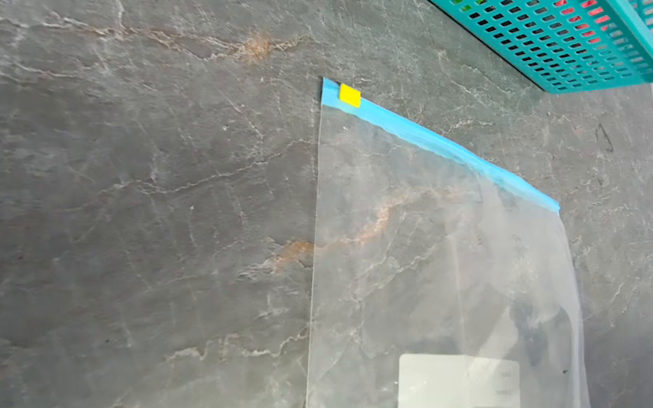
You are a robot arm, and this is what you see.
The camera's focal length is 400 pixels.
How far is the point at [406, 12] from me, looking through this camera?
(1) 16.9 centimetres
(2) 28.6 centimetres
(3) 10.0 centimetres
(2)
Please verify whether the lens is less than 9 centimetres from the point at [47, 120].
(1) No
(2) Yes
(1)
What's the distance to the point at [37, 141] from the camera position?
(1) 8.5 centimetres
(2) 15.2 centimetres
(2)
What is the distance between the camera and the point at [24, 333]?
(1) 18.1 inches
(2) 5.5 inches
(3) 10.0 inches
(2)
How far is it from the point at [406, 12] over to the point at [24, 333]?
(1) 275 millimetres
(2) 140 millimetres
(1)
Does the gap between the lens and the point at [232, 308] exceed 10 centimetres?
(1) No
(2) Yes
(2)
